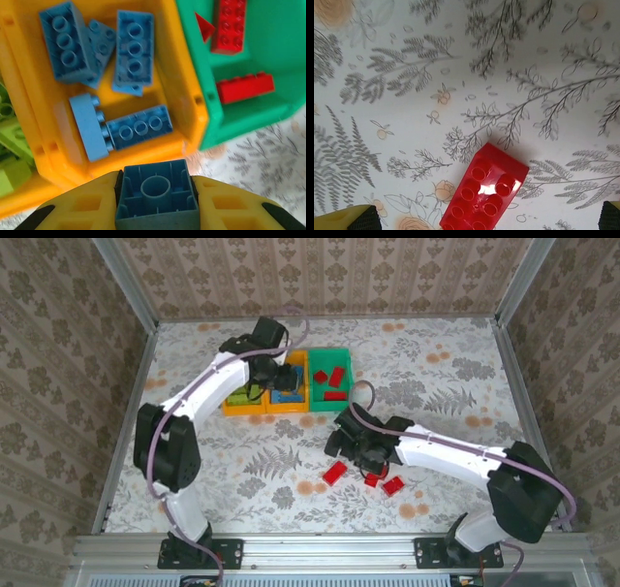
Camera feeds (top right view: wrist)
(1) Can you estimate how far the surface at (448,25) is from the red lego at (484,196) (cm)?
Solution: About 10.4 cm apart.
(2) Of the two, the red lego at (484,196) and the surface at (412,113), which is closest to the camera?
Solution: The nearer one is the red lego at (484,196).
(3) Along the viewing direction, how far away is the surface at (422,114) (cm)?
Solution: 17.4 cm from the camera.
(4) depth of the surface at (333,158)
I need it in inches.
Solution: It's 8.9 in away.
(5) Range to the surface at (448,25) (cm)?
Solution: I'd estimate 15.1 cm.
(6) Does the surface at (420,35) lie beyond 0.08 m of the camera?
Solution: Yes.
